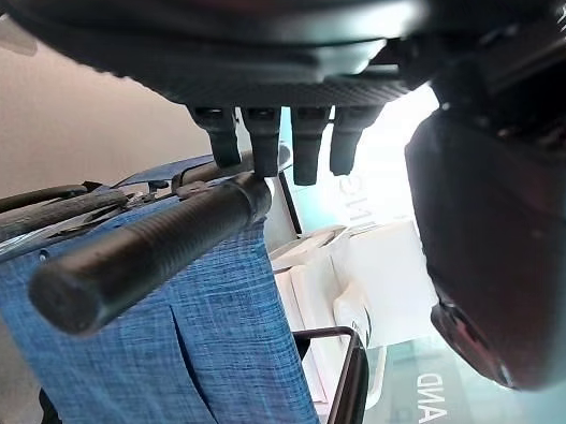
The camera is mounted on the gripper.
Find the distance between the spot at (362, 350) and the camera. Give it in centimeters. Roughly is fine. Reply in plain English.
Measured from the camera, the spot at (362, 350) is 67 cm away.

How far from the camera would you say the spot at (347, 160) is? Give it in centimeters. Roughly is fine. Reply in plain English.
The distance from the camera to the spot at (347, 160) is 16 cm.

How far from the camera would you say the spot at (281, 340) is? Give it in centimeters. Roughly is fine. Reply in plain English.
Along the camera's viewing axis, the spot at (281, 340) is 26 cm out.

